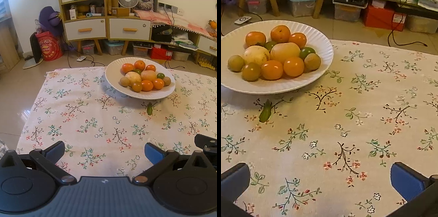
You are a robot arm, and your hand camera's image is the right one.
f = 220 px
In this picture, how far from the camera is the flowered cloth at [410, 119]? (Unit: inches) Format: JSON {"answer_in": 12.7}
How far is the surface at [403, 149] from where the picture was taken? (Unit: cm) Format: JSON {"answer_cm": 28.8}
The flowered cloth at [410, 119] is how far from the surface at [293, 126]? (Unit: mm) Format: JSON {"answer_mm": 178}
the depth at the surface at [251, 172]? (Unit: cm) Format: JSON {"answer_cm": 25.2}
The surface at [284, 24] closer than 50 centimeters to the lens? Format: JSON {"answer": true}
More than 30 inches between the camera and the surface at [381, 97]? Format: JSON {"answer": false}
